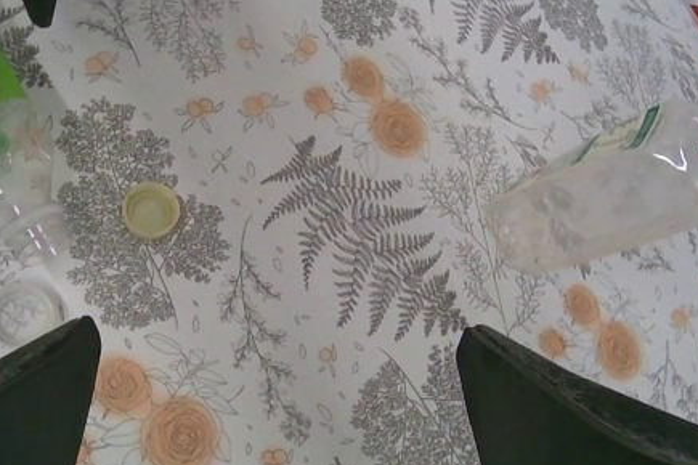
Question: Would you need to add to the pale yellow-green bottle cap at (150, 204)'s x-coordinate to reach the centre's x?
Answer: yes

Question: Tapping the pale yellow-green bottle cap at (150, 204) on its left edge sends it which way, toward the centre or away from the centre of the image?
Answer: toward the centre

